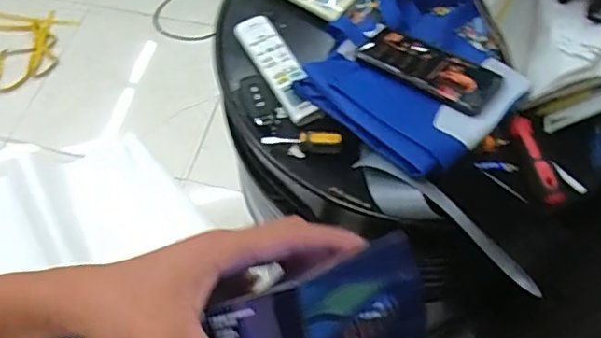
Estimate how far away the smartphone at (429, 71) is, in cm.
64.9
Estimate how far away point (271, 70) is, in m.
0.691
